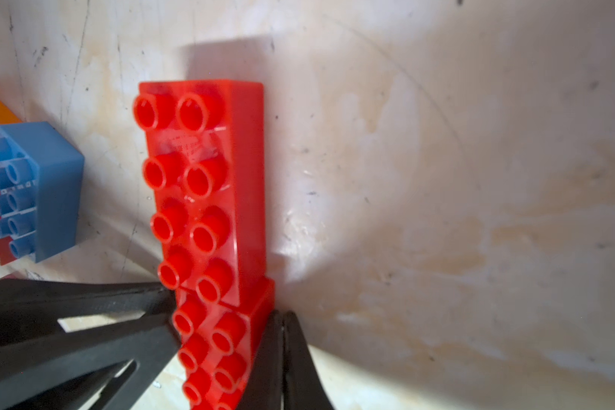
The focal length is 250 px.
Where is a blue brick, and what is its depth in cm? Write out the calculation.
Position in the image: (36, 179)
Edge pixels: (31, 122), (44, 259)
Size in the image = √((44 - 31)² + (259 - 122)²) = 138 px
Physical size ≈ 7.0 cm
Distance from the camera = focal length · physical size / size in the image = 250 · 7.0 / 138 = 12.7 cm
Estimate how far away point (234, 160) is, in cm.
7.2
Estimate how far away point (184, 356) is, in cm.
9.9
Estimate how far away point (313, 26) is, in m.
0.071
